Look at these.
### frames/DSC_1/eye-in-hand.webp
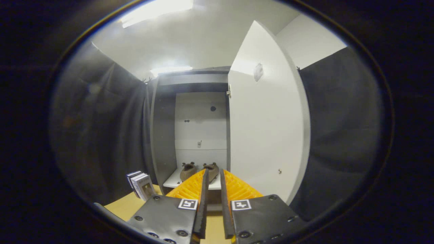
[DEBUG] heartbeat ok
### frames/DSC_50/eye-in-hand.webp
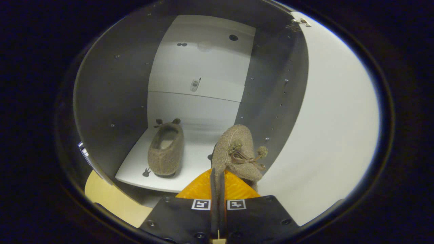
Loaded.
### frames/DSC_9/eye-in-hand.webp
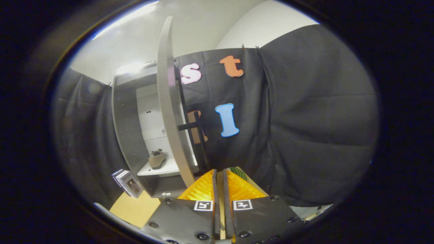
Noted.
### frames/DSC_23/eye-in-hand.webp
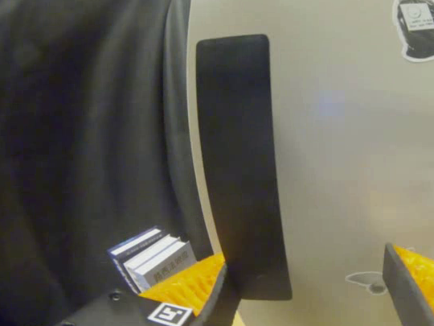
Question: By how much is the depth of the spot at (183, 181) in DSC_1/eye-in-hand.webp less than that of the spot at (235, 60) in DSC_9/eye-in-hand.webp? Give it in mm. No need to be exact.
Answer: 366

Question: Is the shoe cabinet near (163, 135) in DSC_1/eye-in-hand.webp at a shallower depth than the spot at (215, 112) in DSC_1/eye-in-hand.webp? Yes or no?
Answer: yes

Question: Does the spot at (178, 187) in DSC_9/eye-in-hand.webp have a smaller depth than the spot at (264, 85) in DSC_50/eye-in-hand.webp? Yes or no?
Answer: no

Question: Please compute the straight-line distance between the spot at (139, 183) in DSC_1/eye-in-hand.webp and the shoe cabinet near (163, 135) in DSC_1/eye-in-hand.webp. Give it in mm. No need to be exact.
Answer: 414

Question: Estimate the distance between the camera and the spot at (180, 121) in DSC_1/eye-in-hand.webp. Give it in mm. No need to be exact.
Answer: 705

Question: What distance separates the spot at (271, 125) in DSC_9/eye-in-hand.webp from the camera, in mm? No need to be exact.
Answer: 858

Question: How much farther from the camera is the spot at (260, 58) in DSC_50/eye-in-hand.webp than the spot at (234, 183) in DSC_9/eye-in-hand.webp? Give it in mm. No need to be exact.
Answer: 178

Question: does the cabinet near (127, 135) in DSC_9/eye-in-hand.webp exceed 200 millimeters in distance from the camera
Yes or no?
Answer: yes

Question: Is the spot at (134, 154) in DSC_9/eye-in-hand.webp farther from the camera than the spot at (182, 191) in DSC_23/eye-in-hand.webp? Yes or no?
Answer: no

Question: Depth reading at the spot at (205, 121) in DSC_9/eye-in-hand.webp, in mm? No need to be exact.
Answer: 870

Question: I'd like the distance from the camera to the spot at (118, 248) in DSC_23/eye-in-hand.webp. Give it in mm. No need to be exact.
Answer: 448

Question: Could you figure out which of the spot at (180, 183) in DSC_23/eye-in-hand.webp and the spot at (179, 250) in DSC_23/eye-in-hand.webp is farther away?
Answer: spot at (180, 183) in DSC_23/eye-in-hand.webp

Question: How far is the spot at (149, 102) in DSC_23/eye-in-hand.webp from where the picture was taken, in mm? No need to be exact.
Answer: 745

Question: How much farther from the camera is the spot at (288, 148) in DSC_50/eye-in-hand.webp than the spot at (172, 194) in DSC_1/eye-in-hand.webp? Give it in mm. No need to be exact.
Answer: 102

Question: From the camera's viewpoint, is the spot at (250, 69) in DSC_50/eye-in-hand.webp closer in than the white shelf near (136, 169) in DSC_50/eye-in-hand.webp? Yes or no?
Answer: no

